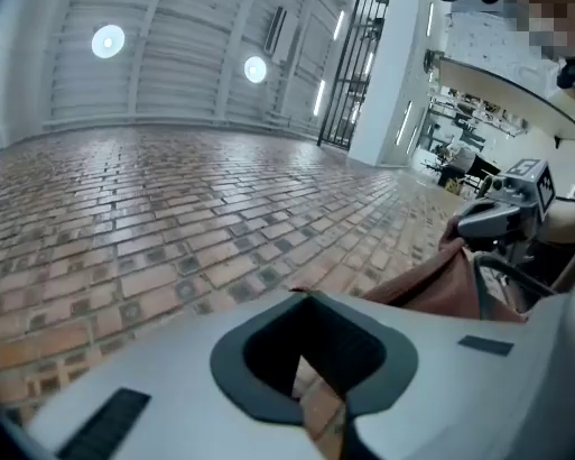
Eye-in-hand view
Q1. What's the depth of the spot at 323,66 in this frame (metres)? Roughly is fine.
A1. 4.0 metres

Q2. How far from the camera would you say the long red-brown brick wall at pixel 175,223 is (metres)? Roughly is fine.
A2. 0.5 metres

Q3. Q: distance between the spot at 254,136 and the long red-brown brick wall at pixel 175,223 (metres)? Roughly is fine.
A3. 2.6 metres

Q4. The spot at 373,159 or the spot at 434,215: which one is farther away from the camera?
A4. the spot at 373,159

Q5. Guess how far the spot at 254,136 is from the lens. Report lengths in metres. Roughly is fine.
A5. 2.6 metres

